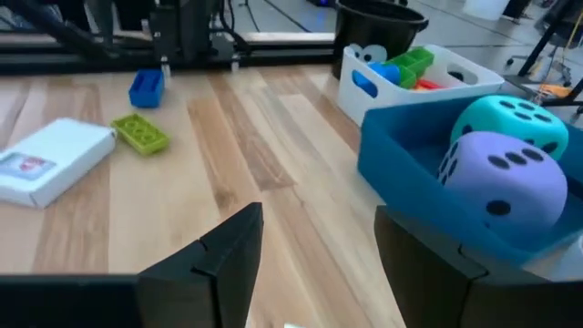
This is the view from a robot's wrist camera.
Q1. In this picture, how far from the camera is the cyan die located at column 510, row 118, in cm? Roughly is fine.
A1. 31 centimetres.

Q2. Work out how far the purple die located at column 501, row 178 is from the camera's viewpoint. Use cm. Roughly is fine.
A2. 23 centimetres.

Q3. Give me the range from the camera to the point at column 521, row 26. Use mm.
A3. 4884 millimetres.

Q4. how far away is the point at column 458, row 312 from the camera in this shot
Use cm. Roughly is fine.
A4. 6 centimetres.

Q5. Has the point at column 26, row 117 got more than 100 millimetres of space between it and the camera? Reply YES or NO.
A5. YES.

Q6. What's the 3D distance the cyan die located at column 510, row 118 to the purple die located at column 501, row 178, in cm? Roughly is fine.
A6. 12 centimetres.

